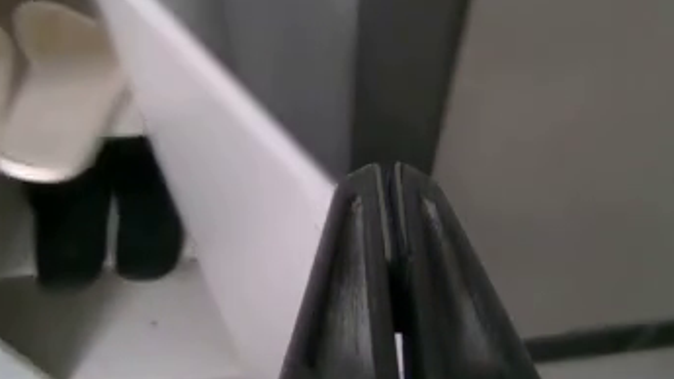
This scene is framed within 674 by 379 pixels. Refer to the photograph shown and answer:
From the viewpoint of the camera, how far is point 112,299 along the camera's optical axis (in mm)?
943

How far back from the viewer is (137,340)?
912mm

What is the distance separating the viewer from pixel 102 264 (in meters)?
0.727

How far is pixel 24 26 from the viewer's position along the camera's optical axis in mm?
538

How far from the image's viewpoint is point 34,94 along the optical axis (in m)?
0.527

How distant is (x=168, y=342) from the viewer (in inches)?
35.82

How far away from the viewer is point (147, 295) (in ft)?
3.095

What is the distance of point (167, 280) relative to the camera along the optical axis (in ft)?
3.130

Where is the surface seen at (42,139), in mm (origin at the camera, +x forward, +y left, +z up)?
(512, 236, 39)

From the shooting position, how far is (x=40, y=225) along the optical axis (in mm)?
736

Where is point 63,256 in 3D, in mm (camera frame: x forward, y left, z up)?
(728, 313, -77)

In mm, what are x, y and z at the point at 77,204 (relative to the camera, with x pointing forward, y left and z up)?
(751, 306, -18)
